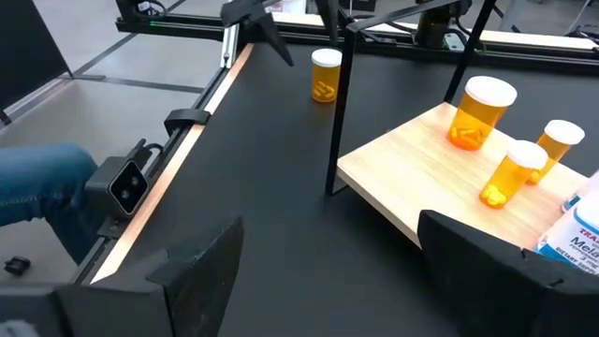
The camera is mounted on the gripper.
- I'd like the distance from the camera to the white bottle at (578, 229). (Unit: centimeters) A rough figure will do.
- 20 centimeters.
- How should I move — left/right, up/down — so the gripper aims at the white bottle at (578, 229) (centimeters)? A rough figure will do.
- Right 18 centimeters, down 5 centimeters.
